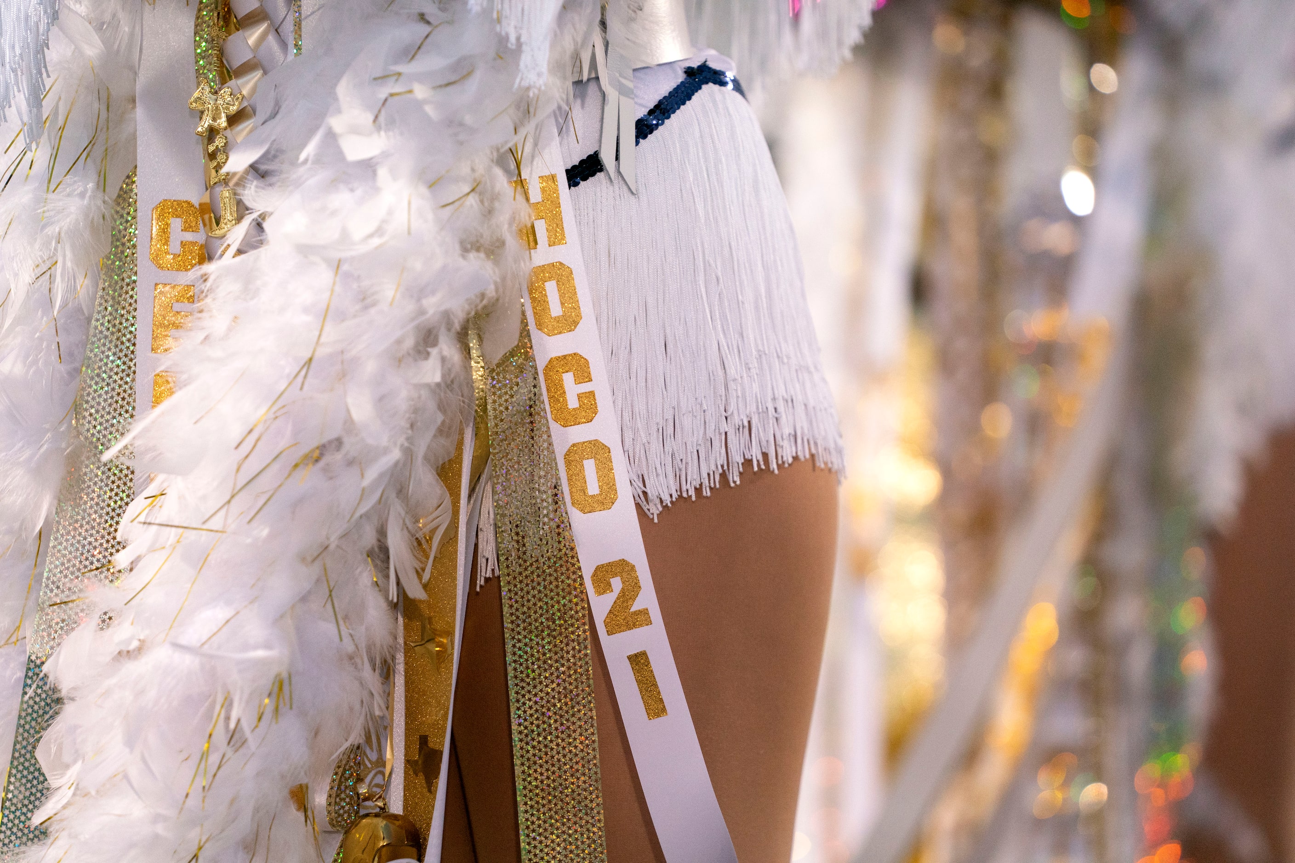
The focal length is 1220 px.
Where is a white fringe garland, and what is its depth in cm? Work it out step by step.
Pixel: (702, 303)
Edge pixels: (679, 74), (733, 481)
Apparent size = √((733 - 679)² + (481 - 74)²) = 411 px
True size ≈ 19.8 cm
Distance from the camera = focal length · true size / apparent size = 1220 · 19.8 / 411 = 58.8 cm
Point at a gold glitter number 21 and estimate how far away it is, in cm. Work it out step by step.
Pixel: (628, 622)
Edge pixels: (610, 562), (658, 718)
Apparent size = √((658 - 610)² + (718 - 562)²) = 163 px
True size ≈ 7.5 cm
Distance from the camera = focal length · true size / apparent size = 1220 · 7.5 / 163 = 56.1 cm
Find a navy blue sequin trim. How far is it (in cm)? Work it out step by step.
Pixel: (659, 114)
Edge pixels: (567, 181), (721, 70)
Apparent size = √((721 - 567)² + (181 - 70)²) = 190 px
True size ≈ 9.4 cm
Distance from the camera = focal length · true size / apparent size = 1220 · 9.4 / 190 = 60.4 cm
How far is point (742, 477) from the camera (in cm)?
57.6
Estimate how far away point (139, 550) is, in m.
0.547
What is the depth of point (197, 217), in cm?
59.9
